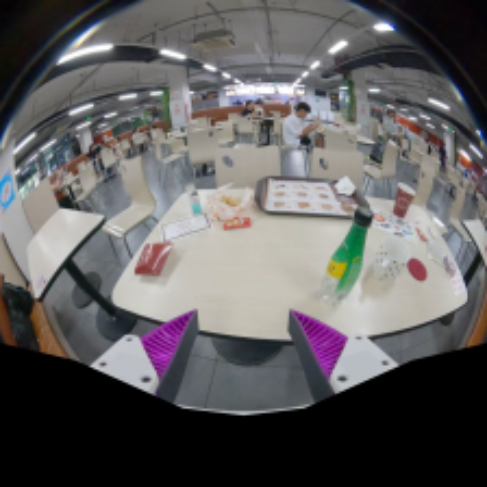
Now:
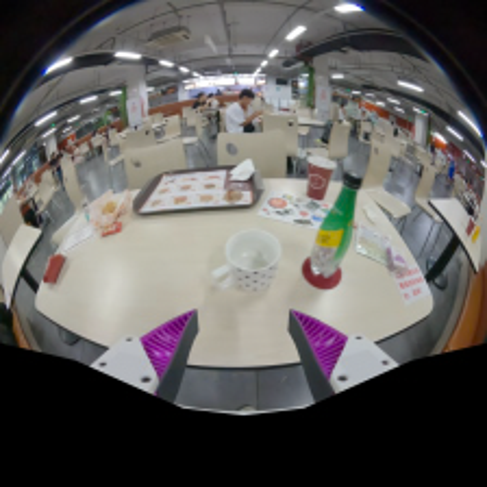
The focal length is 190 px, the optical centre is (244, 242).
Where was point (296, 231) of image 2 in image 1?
[397, 241]
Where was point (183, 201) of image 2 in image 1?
[307, 206]
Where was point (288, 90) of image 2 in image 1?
[327, 102]
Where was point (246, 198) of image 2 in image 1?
hidden
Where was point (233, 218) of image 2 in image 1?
hidden
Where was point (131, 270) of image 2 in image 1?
[286, 264]
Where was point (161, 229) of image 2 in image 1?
[299, 229]
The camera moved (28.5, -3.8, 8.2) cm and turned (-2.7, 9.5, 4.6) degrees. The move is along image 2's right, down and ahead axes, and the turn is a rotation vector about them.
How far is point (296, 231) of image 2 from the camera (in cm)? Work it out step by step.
In image 1: (397, 241)
Lens distortion: too large to triangulate
Estimated depth ≈ 45.8 cm
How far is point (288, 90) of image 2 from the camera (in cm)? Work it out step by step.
In image 1: (327, 102)
Lens distortion: too large to triangulate
Estimated depth ≈ 505.8 cm
